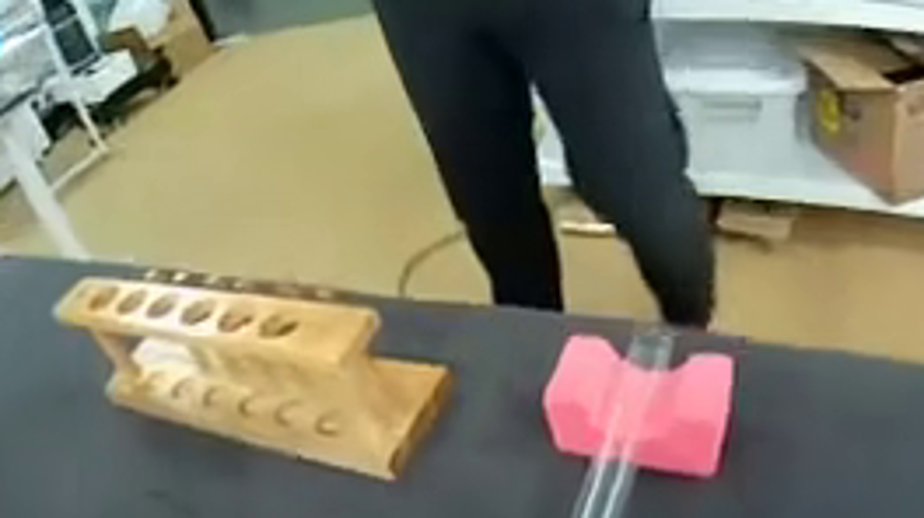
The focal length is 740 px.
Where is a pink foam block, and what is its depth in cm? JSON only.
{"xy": [687, 400], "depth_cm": 31.3}
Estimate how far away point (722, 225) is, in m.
1.59
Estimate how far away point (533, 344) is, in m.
0.42
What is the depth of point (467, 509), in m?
0.35
